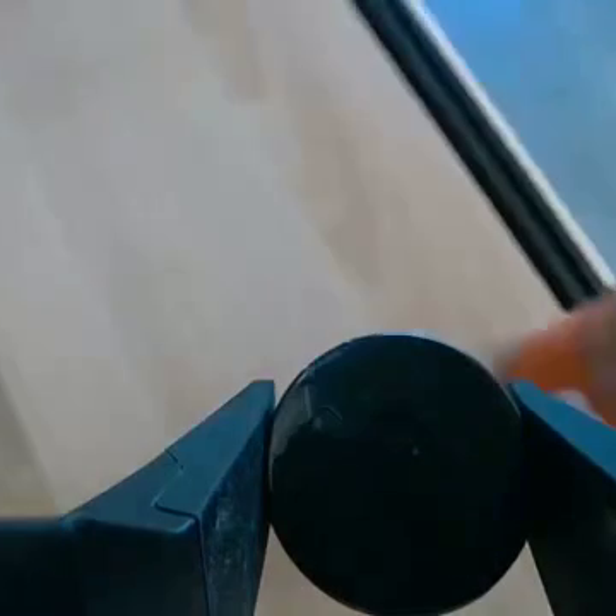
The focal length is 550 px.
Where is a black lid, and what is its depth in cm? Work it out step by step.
Location: (394, 471)
Edge pixels: (269, 474), (521, 474)
Size in pixels = 521 − 269 = 252 px
Physical size ≈ 3.7 cm
Depth = focal length × physical size / size in pixels = 550 × 3.7 / 252 = 8.1 cm
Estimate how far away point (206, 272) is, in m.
0.20
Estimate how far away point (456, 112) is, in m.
0.25
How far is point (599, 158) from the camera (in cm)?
124.5
